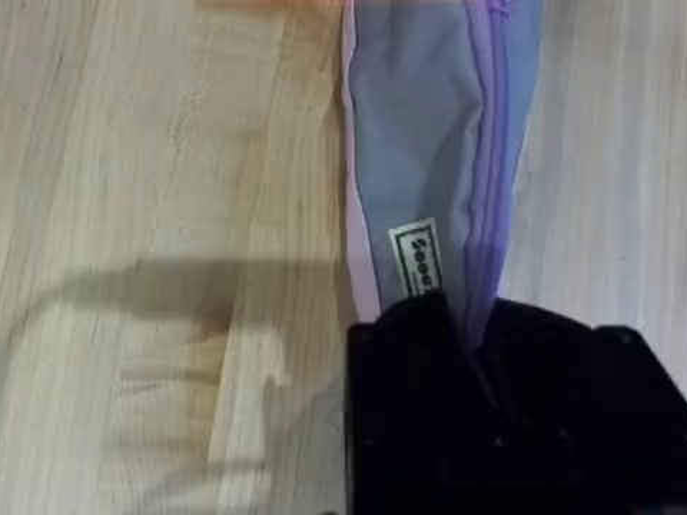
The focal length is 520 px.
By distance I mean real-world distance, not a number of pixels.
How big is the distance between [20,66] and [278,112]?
124mm

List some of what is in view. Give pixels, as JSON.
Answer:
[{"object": "bag", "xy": [432, 128]}]

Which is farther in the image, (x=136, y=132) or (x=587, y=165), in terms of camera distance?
(x=587, y=165)

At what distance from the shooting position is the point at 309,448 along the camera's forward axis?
0.250 meters

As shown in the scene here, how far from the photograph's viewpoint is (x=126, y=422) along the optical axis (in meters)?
0.238

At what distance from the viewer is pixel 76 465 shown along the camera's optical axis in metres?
0.233

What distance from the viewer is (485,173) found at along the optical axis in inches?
6.89

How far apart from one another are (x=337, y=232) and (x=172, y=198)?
0.082 m

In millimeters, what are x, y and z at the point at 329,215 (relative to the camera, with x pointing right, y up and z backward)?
(-7, 21, -264)

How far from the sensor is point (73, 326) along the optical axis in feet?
0.785

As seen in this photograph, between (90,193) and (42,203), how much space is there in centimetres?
2.2

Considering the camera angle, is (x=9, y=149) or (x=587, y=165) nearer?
(x=9, y=149)

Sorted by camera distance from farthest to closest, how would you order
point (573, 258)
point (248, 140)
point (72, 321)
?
point (573, 258) → point (248, 140) → point (72, 321)

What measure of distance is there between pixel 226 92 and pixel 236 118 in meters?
0.014

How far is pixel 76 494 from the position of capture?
23.1 cm

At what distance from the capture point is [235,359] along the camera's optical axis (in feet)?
0.817

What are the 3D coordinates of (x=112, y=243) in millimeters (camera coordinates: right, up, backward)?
(-110, 6, -246)

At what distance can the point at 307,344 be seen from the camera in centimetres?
25.5
